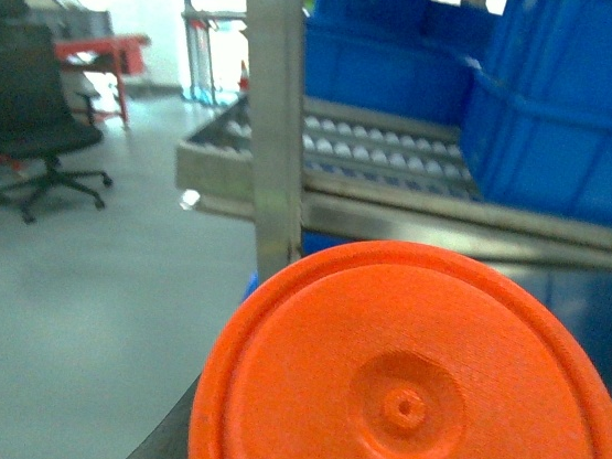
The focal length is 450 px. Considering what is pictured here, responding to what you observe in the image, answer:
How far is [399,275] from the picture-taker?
0.229ft

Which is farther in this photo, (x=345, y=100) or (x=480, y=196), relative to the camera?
(x=345, y=100)

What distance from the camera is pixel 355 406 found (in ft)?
0.22

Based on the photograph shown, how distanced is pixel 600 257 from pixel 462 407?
0.69 metres

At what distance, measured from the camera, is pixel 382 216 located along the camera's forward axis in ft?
2.05

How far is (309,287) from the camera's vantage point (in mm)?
70

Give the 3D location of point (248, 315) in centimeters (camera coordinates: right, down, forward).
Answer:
(-0.9, 1.3, 7.0)

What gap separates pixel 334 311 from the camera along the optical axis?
0.07 meters

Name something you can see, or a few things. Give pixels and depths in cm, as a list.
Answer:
- orange disc (410, 383): 6.8 cm

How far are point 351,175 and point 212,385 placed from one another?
2.018 feet

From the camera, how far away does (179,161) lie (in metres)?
0.65

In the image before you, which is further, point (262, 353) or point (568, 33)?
point (568, 33)

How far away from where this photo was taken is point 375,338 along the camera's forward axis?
69mm

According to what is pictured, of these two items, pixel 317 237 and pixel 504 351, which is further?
pixel 317 237

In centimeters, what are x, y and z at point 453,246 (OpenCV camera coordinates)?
(21.1, 2.4, 62.4)

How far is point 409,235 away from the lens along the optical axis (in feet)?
2.05

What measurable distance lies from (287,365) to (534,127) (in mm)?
673

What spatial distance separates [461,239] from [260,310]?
1.972ft
